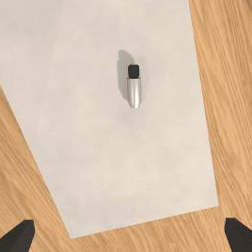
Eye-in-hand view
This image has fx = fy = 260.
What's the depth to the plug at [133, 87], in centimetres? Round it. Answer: approx. 28 cm
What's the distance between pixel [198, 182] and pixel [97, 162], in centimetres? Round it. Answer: approx. 14 cm
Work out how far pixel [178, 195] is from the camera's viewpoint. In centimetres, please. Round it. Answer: approx. 35 cm
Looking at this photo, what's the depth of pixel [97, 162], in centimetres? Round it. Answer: approx. 33 cm
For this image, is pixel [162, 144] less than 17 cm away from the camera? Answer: no
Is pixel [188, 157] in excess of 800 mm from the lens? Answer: no
